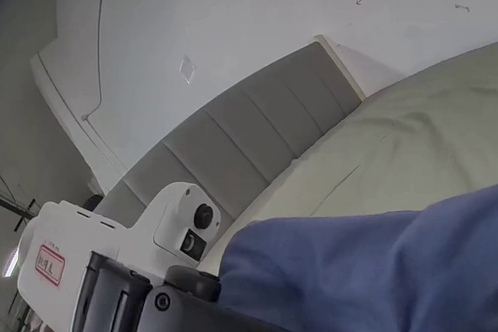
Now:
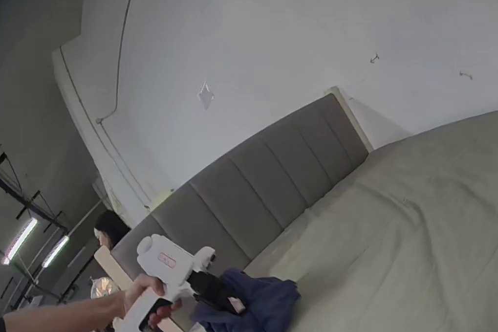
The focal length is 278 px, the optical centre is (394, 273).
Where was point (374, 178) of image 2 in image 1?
[367, 112]
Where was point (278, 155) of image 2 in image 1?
[260, 104]
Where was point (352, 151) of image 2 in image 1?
[343, 99]
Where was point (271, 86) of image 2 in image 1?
[253, 46]
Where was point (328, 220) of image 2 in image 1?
[316, 158]
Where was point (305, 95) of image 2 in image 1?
[289, 50]
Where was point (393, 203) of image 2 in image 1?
[389, 122]
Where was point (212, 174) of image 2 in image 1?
[187, 129]
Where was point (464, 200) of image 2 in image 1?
[479, 98]
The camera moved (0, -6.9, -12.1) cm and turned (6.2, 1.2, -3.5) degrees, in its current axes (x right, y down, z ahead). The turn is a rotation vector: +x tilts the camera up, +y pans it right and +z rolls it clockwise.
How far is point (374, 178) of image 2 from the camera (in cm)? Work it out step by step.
In image 1: (367, 112)
Lens distortion: too large to triangulate
Depth by eye ≈ 85.8 cm
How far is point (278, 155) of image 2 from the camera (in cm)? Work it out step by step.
In image 1: (260, 104)
Lens distortion: too large to triangulate
Depth by eye ≈ 92.7 cm
